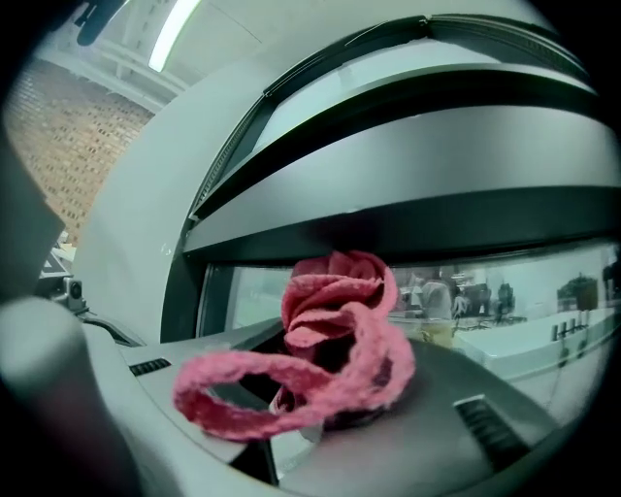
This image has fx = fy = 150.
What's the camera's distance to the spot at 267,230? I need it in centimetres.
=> Around 10.1 cm.
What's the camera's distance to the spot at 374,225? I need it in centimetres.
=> Around 7.3 cm.
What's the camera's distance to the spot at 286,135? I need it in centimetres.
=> Around 11.5 cm.
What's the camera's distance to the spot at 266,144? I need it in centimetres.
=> Around 13.0 cm.
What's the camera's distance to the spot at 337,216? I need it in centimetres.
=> Around 7.1 cm.
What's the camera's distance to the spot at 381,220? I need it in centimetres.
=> Around 6.7 cm.
